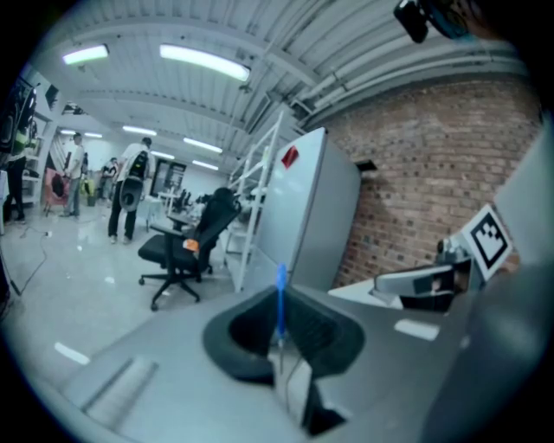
Comparing how far point <208, 129> and point <381, 161> are from the camera, the nearer is point <381, 161>.
Point <368, 255> sits 33 in from the camera.
The z-distance from the camera to point <263, 257> is 36 in.
The distance from point <368, 255> to point <219, 247> is 104 in.
